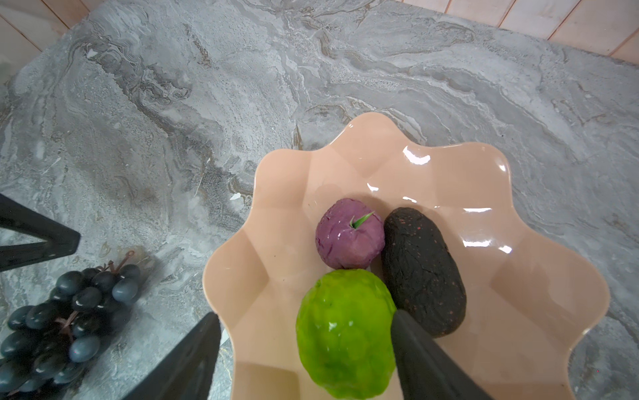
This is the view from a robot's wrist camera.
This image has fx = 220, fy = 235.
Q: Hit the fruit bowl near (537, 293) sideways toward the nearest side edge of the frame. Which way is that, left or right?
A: Right
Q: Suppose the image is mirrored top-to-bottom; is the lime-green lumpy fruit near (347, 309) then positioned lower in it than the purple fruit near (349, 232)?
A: No
